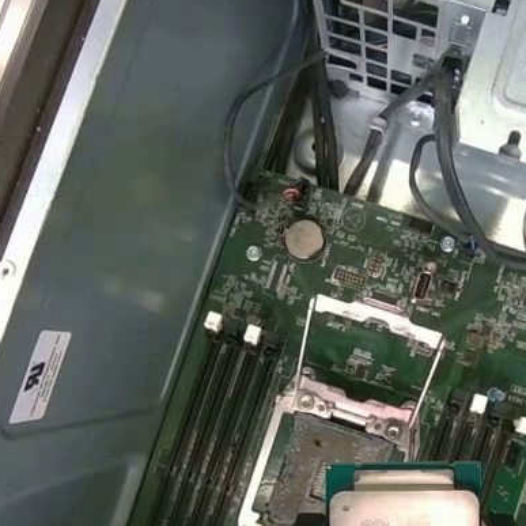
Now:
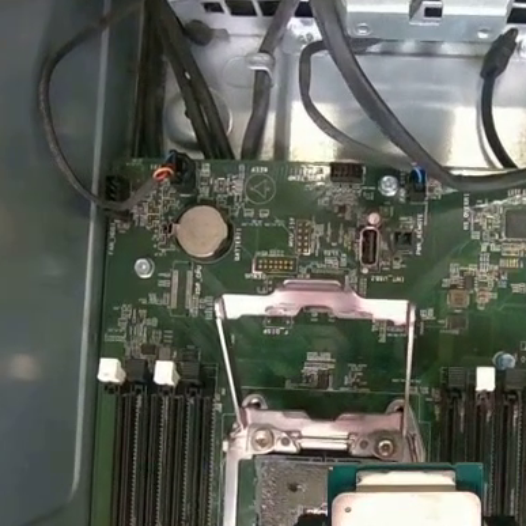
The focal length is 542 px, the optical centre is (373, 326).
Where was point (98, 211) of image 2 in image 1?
[233, 203]
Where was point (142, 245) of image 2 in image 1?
[256, 236]
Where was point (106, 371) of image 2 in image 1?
[211, 321]
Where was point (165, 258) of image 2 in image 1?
[270, 250]
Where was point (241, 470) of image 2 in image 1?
[283, 420]
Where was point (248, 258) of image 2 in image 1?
[330, 267]
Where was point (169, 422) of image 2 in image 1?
[241, 370]
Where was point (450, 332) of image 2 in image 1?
[462, 363]
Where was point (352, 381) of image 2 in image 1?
[382, 378]
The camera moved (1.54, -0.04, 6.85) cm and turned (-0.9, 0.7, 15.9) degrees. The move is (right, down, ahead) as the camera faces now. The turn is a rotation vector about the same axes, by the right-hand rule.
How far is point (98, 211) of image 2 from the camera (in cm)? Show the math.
Match in image 1: (233, 203)
Lens distortion: small
Corrected for the turn = (233, 203) rotated by (0.9, -0.7, -15.9) degrees = (196, 238)
Shift in x = 196 - 98 = 98 px
Pixels from centre = 196 - 373 = -177 px
Depth = (focal length * move right - pixels from centre * move ahead) / shift = (542 * 1.54 - (-177) * 6.85) / 98 = (834.68 - (-1212.45)) / 98 = 2047.13 / 98 = 20.9 cm
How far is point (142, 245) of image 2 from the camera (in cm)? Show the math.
Match in image 1: (256, 236)
Lens distortion: small
Corrected for the turn = (256, 236) rotated by (0.9, -0.7, -15.9) degrees = (227, 264)
Shift in x = 227 - 142 = 85 px
Pixels from centre = 227 - 373 = -146 px
Depth = (focal length * move right - pixels from centre * move ahead) / shift = (542 * 1.54 - (-146) * 6.85) / 85 = (834.68 - (-1000.1)) / 85 = 1834.78 / 85 = 21.6 cm
